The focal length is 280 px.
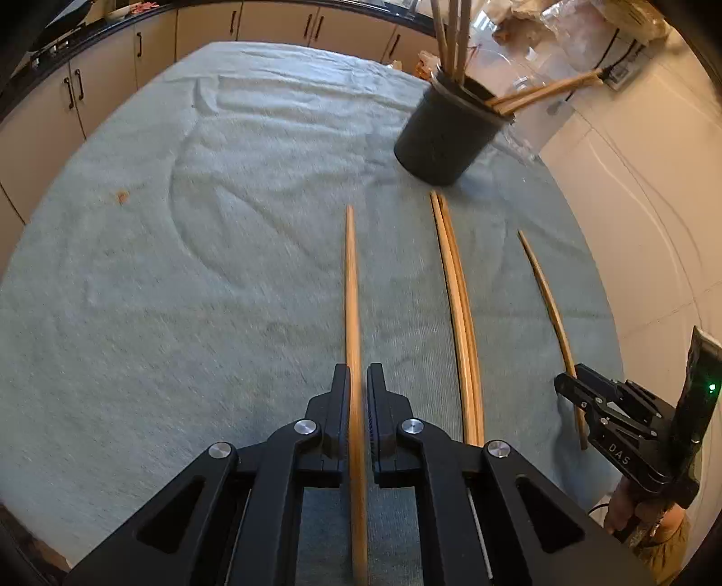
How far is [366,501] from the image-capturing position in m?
0.117

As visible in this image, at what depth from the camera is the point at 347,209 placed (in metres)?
0.196

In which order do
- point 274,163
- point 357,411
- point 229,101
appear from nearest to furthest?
point 357,411 → point 274,163 → point 229,101

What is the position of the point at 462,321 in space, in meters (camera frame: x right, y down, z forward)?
(0.070, 0.014, 0.179)

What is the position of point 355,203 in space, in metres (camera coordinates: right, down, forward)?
(-0.003, -0.074, 0.202)

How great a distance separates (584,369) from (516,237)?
157 mm

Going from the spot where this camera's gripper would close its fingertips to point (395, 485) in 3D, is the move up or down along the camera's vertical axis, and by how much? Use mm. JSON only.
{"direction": "down", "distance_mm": 20}

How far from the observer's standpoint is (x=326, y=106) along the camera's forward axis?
25.6 cm

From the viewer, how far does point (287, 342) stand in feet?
0.475

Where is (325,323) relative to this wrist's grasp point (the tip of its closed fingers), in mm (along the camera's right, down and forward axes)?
(-19, -22, 26)

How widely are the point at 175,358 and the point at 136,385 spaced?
0.029 m

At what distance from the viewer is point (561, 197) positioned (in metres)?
0.390

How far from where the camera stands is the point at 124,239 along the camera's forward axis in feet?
0.430

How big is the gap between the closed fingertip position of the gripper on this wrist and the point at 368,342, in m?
0.031

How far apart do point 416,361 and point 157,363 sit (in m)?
0.149

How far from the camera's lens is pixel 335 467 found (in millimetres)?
66

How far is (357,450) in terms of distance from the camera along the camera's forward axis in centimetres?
12.3

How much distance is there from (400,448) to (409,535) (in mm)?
101

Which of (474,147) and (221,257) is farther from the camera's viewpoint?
(474,147)

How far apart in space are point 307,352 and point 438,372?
8.2cm

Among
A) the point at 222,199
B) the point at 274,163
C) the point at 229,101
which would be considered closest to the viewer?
the point at 222,199

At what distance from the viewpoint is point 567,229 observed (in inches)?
13.26

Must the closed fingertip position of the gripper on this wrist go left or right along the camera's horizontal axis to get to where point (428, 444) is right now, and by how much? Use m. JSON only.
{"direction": "right", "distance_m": 0.020}

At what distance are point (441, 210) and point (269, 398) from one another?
200mm

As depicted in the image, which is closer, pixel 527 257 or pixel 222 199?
pixel 222 199

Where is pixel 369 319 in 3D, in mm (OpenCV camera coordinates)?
(6, 11, 166)
